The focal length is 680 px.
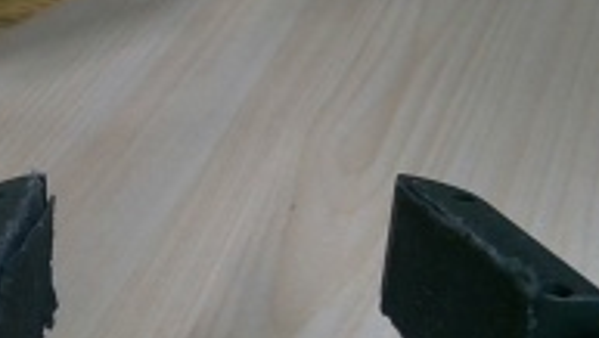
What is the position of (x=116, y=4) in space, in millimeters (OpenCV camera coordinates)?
(-57, -52, 206)

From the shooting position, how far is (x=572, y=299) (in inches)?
2.99

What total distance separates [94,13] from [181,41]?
0.095 feet

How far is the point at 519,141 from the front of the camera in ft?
0.687

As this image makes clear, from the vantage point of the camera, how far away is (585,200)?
0.661ft

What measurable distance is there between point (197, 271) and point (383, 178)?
0.194 ft

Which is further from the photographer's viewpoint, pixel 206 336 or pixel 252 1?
pixel 252 1

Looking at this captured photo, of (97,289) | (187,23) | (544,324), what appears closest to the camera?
(544,324)

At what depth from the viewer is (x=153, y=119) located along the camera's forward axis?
0.603 feet

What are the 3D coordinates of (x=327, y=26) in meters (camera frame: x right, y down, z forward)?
(0.008, -0.045, 0.220)

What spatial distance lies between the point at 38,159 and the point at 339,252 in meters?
0.081

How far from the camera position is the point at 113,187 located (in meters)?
0.168

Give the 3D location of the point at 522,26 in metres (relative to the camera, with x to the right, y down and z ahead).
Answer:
(0.071, -0.047, 0.240)

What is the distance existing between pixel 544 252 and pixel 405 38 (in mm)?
148

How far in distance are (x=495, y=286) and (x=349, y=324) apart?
0.084 meters

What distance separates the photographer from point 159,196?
170 millimetres

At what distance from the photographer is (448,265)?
0.091 meters

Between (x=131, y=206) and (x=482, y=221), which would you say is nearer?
(x=482, y=221)

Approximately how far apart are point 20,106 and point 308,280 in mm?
90

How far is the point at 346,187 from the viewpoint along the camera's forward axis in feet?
0.608

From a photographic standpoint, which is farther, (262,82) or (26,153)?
(262,82)

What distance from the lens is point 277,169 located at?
0.184 metres

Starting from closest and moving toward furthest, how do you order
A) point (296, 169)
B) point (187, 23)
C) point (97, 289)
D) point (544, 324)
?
point (544, 324)
point (97, 289)
point (296, 169)
point (187, 23)
